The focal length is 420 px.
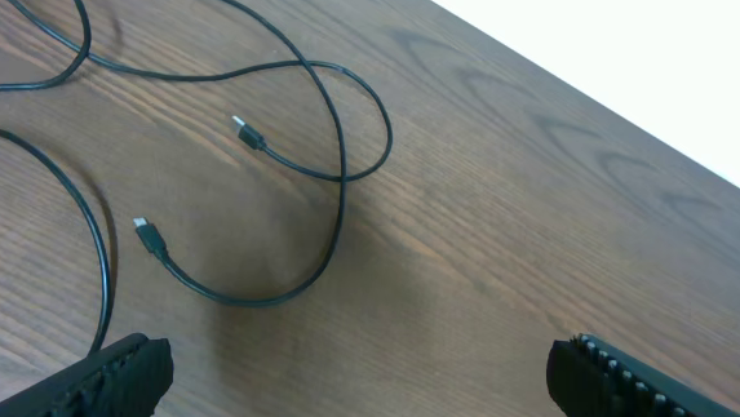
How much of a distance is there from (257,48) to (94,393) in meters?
0.383

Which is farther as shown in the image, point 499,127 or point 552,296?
point 499,127

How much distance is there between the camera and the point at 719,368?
1.432ft

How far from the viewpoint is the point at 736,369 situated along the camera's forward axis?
1.457 ft

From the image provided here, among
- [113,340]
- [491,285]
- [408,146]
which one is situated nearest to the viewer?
[113,340]

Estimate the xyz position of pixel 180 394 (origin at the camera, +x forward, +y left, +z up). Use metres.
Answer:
(0.258, 0.119, -0.116)

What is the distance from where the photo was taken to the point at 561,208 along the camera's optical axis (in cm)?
45.6

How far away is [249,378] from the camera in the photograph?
0.906ft

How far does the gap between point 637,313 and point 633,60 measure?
1.008ft

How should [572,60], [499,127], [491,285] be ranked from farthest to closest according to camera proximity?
1. [572,60]
2. [499,127]
3. [491,285]

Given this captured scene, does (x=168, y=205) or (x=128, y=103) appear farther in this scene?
(x=128, y=103)

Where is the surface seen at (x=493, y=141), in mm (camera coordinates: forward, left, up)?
(464, -136, 74)

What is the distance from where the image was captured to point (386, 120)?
41.8 centimetres

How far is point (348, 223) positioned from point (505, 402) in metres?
0.191

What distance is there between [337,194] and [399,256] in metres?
0.075

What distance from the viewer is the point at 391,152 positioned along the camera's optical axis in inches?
15.90

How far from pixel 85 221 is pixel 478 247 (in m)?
0.316

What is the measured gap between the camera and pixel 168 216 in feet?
0.994

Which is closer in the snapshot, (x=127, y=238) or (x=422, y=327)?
(x=127, y=238)

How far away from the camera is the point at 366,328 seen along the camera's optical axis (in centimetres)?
32.0

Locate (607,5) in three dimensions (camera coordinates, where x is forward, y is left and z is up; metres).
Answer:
(0.480, -0.271, 0.232)

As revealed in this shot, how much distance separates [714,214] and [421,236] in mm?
451

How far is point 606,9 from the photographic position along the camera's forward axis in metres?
0.484
